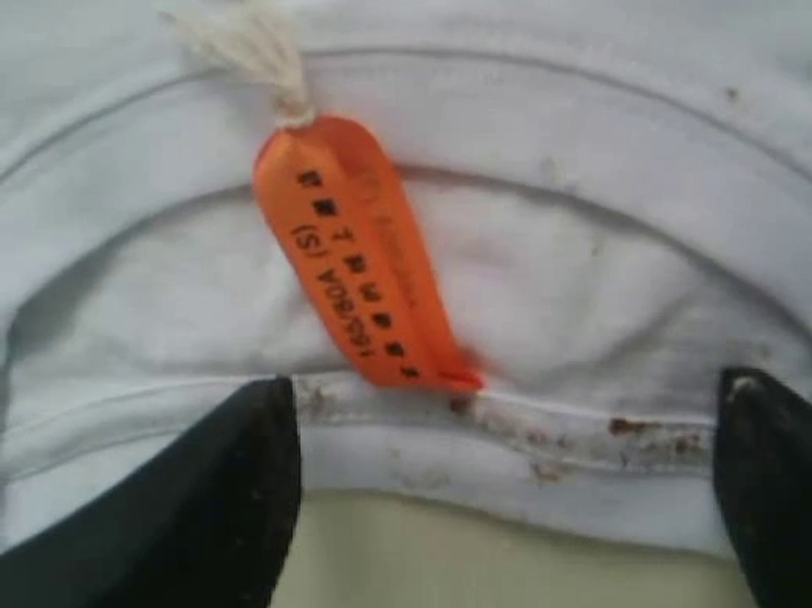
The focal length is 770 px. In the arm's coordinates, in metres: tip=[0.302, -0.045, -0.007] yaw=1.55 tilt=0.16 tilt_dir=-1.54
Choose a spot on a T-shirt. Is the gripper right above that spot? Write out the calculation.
T-shirt: pixel (686, 119)
Spot straight below the gripper: (516, 399)
Gap right in the image ≈ 0.024 m
Gap up in the image ≈ 0.048 m
Image right, in the arm's axes = (cos(yaw), sin(yaw)) = (cos(1.55), sin(1.55)) = (0.021, 1.000)
Image up, in the arm's axes = (-sin(yaw), cos(yaw)) = (-1.000, 0.021)
Move = gap right * image right + gap up * image up = 0.024 * (0.021, 1.000) + 0.048 * (-1.000, 0.021) = (-0.047, 0.025) m
Target = tip + move = (0.302, -0.045) + (-0.047, 0.025) = (0.255, -0.020) m
Length of the move = sqrt((-0.047)^2 + 0.025^2) = 0.053 m
Lined up (within 0.02 m)? 0.053 >= 0.02, so no
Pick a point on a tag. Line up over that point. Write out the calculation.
Tag: pixel (329, 189)
Spot straight below the gripper: (516, 399)
Gap right in the image ≈ -0.027 m
Gap up in the image ≈ 0.037 m
Image right, in the arm's axes = (cos(yaw), sin(yaw)) = (cos(1.55), sin(1.55)) = (0.021, 1.000)
Image up, in the arm's axes = (-sin(yaw), cos(yaw)) = (-1.000, 0.021)
Move = gap right * image right + gap up * image up = -0.027 * (0.021, 1.000) + 0.037 * (-1.000, 0.021) = (-0.038, -0.026) m
Target = tip + move = (0.302, -0.045) + (-0.038, -0.026) = (0.264, -0.071) m
Length of the move = sqrt((-0.038)^2 + (-0.026)^2) = 0.046 m
Lined up already (within 0.02 m)? 0.046 >= 0.02, so no
